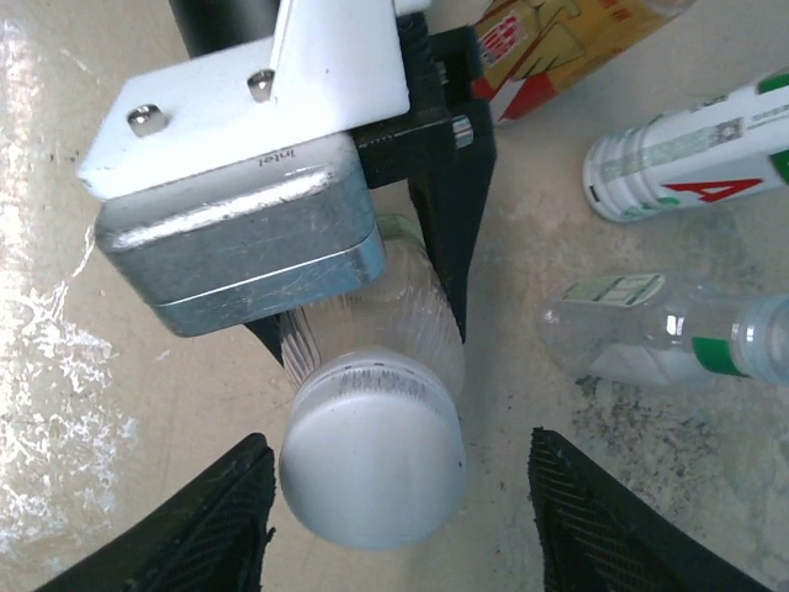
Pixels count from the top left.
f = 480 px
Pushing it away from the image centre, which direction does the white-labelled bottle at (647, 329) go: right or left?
Right.

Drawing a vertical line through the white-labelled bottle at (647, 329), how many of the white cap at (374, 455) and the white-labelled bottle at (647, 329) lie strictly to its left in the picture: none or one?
One.

